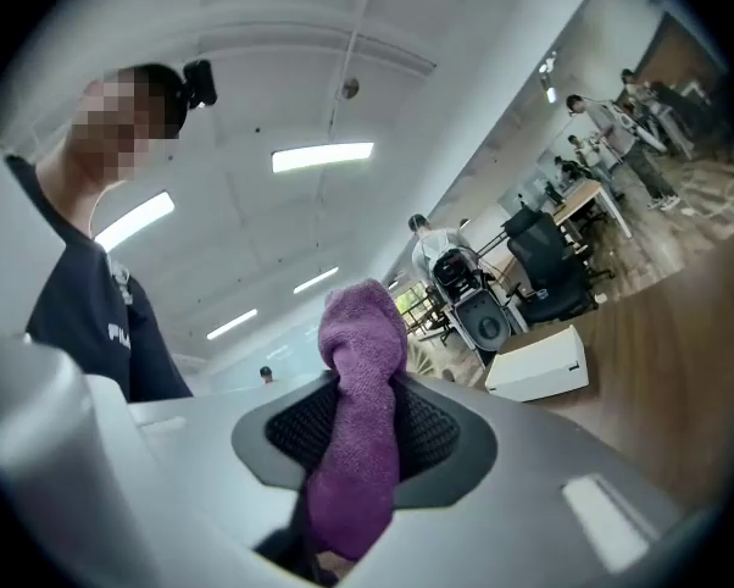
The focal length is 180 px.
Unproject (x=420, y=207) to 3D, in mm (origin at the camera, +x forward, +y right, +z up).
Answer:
(3171, 997, 1605)

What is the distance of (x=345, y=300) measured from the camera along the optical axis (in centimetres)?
11.1

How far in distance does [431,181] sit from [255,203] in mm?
2983

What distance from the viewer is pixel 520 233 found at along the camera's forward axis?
4.490ft

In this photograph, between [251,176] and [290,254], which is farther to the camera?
[290,254]

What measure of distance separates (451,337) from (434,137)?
3.73 meters

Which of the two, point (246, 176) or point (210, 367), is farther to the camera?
point (210, 367)

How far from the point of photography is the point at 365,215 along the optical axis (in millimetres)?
4500

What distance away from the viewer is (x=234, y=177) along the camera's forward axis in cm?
198.9

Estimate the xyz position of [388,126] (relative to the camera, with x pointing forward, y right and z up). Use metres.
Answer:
(2.485, 0.372, 2.908)

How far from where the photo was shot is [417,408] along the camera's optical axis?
76 mm

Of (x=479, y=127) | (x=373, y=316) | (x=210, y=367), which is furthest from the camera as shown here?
(x=210, y=367)

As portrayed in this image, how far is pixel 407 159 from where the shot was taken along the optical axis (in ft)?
9.15

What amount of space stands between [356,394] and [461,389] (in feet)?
0.15

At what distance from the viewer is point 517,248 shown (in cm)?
143.6

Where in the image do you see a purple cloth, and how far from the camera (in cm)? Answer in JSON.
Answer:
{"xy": [359, 381], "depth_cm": 8.3}

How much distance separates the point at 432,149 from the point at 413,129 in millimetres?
500

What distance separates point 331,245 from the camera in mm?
5146
